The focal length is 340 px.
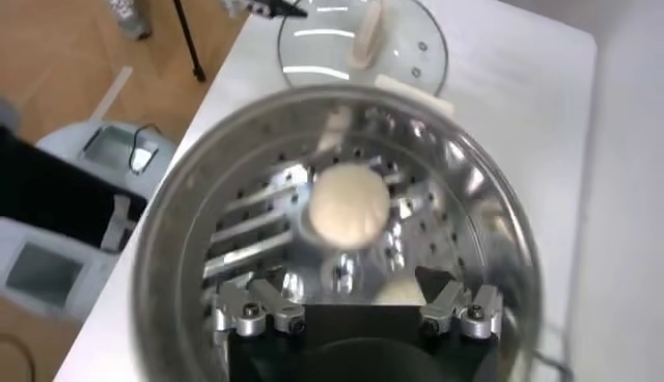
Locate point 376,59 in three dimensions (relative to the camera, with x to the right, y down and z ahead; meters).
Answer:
(0.065, -0.214, 0.547)

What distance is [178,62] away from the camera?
1383 millimetres

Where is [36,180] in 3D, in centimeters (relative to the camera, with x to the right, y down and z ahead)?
(-63.0, -2.6, 70.9)

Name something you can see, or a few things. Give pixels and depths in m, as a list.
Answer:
- steamer (186,209): 0.284 m

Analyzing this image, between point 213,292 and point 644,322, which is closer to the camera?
point 213,292

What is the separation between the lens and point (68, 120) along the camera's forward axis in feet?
4.20

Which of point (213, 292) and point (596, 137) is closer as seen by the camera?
point (213, 292)

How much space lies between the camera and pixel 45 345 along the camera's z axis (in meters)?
1.04

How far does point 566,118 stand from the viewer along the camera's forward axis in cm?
55.8

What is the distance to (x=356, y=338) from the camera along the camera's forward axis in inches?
5.43

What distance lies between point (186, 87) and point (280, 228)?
1.25 metres

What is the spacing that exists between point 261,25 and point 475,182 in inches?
17.87

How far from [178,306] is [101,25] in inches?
63.75

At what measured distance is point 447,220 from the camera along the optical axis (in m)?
0.34

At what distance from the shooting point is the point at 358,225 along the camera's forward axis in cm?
29.5

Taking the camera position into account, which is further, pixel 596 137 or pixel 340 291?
pixel 596 137

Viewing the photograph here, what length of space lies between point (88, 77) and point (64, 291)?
2.958 feet

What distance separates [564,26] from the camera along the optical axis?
2.003 feet
